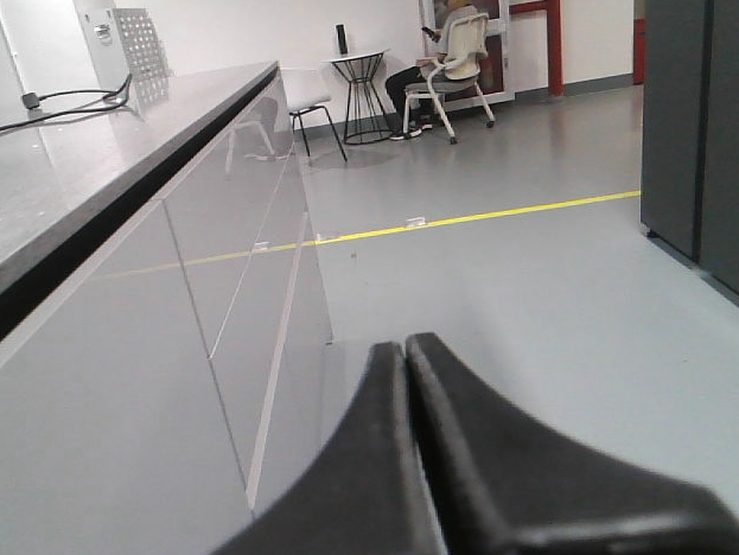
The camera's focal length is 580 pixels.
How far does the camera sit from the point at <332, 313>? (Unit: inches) Roughly 80.5 inches.
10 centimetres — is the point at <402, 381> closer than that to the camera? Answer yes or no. Yes.
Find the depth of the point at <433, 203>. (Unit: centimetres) Roughly 289.6 centimetres.
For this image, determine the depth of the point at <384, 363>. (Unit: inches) Roughly 3.2 inches.
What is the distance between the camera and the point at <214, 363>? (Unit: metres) Roughly 0.713 metres.
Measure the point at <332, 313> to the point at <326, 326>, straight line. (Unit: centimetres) Roughly 22.2 centimetres.
